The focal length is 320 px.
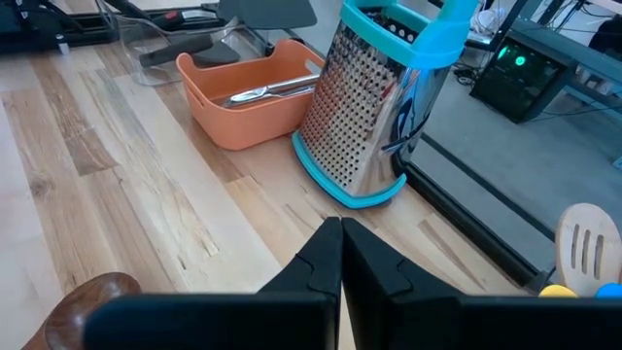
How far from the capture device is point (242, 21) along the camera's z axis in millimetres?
495

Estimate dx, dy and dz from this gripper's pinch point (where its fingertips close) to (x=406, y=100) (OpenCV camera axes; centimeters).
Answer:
(8.1, -9.2, 19.6)

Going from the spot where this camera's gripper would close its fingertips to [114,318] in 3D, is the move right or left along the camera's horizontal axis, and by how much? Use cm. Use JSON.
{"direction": "left", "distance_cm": 3.2}

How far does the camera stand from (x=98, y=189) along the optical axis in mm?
349

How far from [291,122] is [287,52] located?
14.5 cm

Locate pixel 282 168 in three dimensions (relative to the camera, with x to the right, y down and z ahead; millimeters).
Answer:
(-39, -10, 427)

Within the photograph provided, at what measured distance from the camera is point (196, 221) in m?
0.348

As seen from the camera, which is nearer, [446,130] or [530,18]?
[446,130]

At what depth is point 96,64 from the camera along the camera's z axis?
498 millimetres

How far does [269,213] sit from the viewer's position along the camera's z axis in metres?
0.375

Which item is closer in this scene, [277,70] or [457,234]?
[457,234]

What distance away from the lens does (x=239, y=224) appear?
356mm

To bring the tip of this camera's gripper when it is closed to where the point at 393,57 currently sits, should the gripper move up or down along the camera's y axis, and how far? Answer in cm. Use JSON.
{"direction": "up", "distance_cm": 12.3}

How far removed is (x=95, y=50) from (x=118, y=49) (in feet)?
0.108

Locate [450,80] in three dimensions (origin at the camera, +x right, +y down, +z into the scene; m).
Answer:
(1.218, -0.842, 2.765)

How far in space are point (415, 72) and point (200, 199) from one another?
0.873 ft

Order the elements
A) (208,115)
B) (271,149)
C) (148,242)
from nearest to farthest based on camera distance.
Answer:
1. (148,242)
2. (208,115)
3. (271,149)

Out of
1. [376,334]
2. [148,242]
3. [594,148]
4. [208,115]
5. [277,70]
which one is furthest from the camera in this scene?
[594,148]

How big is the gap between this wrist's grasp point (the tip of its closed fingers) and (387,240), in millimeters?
291

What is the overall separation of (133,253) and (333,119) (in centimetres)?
25.2

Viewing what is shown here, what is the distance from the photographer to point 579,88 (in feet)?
8.023

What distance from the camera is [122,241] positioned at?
315mm

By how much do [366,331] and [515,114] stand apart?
2.921 m

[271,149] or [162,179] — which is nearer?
[162,179]

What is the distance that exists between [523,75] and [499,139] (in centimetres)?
55.3

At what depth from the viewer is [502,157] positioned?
2.125 metres

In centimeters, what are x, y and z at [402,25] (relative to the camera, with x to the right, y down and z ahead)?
(9.8, -16.1, 33.8)
